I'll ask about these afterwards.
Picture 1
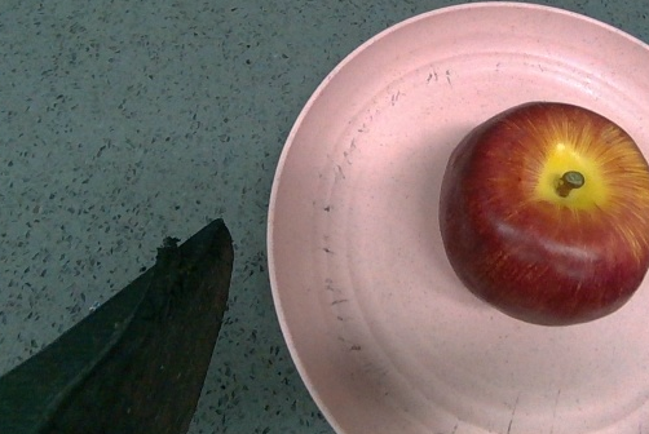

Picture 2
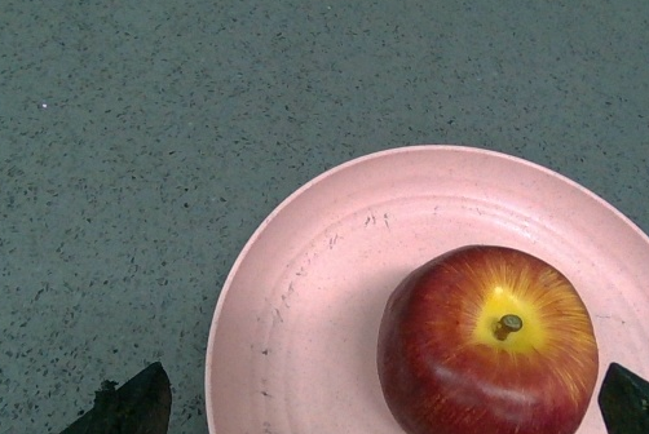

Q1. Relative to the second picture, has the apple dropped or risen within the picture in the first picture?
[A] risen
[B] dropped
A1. [A] risen

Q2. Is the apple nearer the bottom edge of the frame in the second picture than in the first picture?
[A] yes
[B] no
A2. [A] yes

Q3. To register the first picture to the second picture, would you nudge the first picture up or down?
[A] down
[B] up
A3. [A] down

